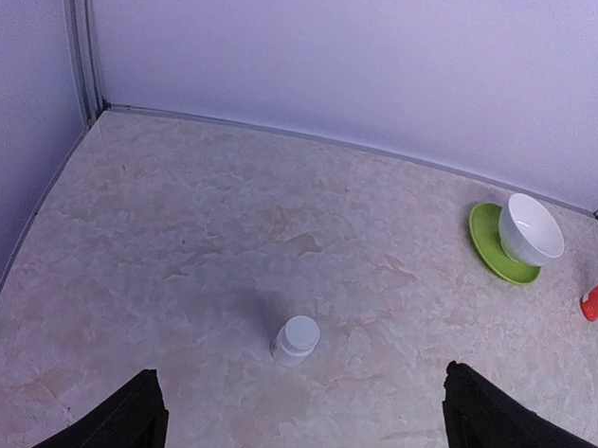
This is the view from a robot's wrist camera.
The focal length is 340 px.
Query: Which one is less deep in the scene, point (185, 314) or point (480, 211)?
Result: point (185, 314)
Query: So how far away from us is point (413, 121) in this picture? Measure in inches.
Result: 20.1
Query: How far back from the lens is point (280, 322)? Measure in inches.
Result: 12.6
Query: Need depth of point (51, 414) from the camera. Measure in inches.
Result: 8.2
